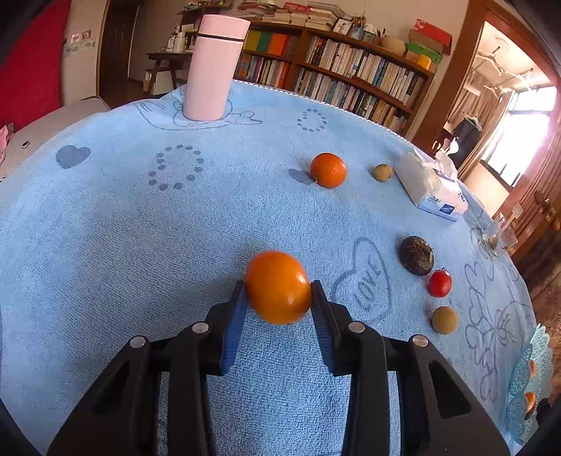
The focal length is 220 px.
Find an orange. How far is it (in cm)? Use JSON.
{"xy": [278, 287], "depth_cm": 10.4}
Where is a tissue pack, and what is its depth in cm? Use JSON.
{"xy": [434, 190], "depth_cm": 23.6}
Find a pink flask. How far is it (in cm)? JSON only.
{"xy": [215, 66], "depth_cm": 20.6}
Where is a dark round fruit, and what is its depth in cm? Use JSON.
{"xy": [417, 255], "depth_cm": 17.0}
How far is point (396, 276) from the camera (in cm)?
17.0
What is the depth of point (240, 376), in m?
0.09
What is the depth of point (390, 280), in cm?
16.5
